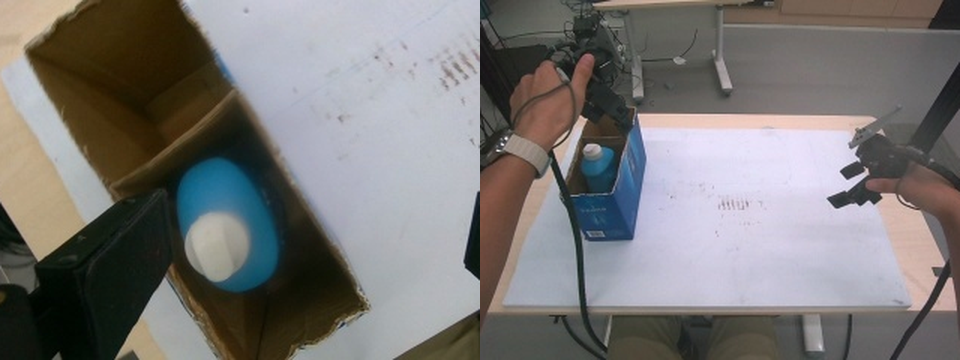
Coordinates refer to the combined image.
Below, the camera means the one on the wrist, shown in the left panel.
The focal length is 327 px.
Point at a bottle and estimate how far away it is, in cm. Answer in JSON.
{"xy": [225, 224], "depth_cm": 15.7}
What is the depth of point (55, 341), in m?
0.061
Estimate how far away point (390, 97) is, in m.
0.352
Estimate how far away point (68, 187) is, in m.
0.374
